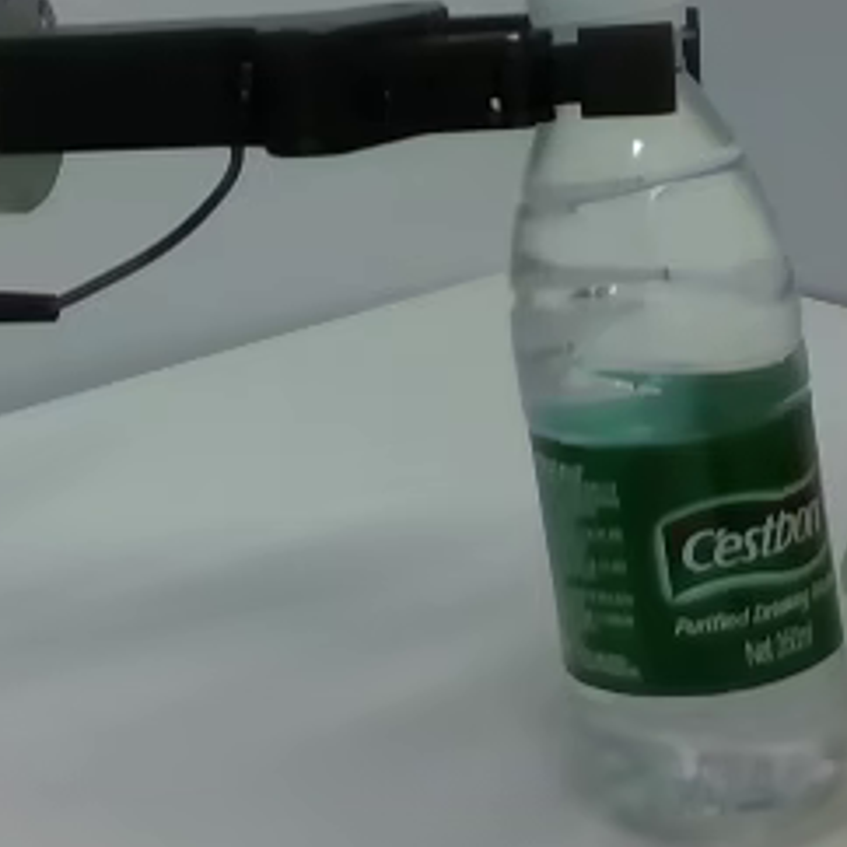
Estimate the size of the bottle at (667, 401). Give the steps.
Physical size: about 14.5 cm
Endpoints: (629, 121), (727, 838)
Apparent size = sqrt((727 - 629)^2 + (838 - 121)^2) = 724 px
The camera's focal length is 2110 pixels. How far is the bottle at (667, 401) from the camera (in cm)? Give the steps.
Distance = focal length * physical size / apparent size = 2110 * 14.5 / 724 = 42.3 cm
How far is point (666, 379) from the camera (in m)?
0.409
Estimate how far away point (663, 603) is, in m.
0.415
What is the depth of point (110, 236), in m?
0.897
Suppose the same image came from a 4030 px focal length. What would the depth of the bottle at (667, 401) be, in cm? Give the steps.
Distance = focal length * physical size / apparent size = 4030 * 14.5 / 724 = 80.7 cm
